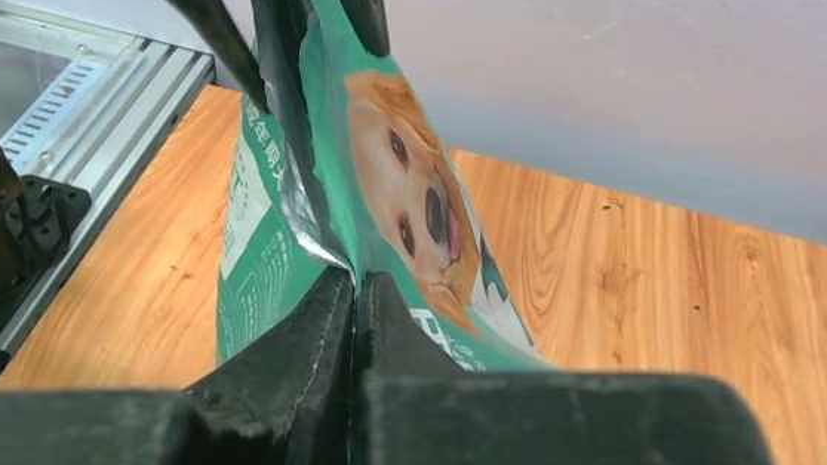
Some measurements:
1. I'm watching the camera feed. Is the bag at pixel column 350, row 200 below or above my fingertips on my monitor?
Above.
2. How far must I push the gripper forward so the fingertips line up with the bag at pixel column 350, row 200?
18 millimeters forward.
